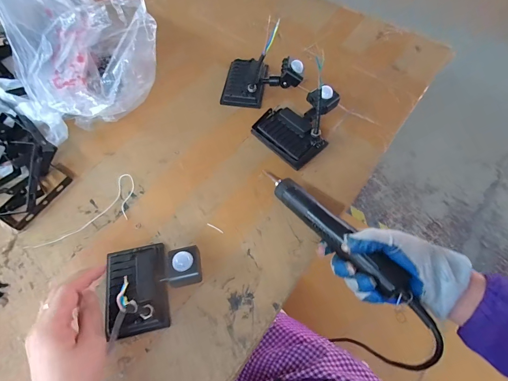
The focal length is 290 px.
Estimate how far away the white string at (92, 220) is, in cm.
41.9
